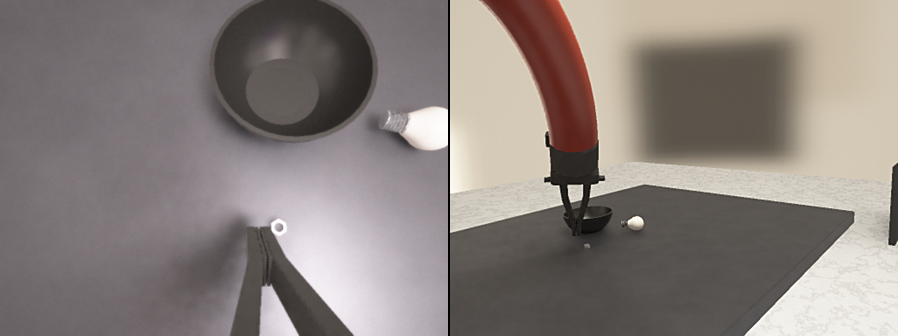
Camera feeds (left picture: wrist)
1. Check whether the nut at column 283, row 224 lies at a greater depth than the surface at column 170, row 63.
nope
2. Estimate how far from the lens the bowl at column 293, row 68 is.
~21 cm
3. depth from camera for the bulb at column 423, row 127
~17 cm
